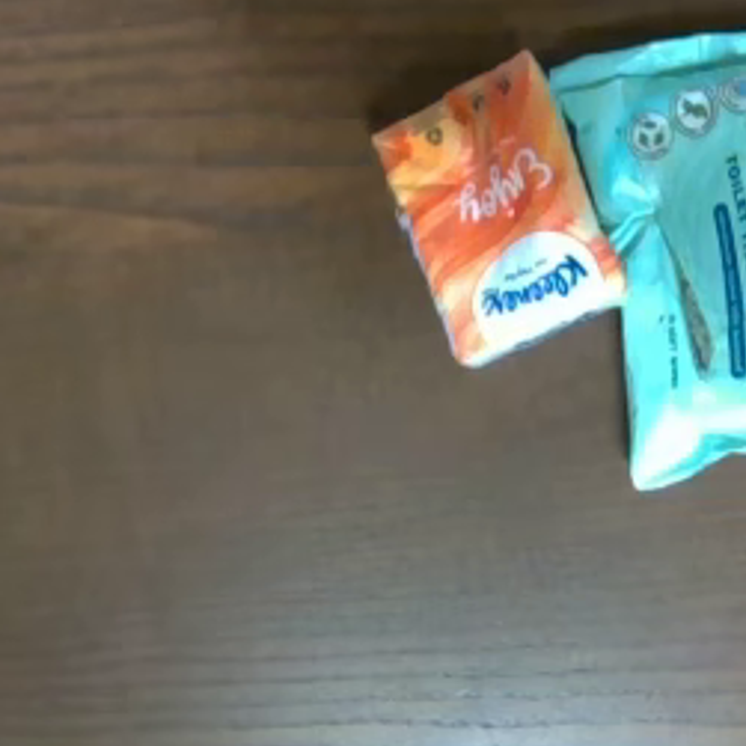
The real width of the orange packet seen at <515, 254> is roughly 0.050 m.
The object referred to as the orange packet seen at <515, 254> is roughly 0.074 m long.
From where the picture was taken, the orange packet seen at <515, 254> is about 0.271 m away.
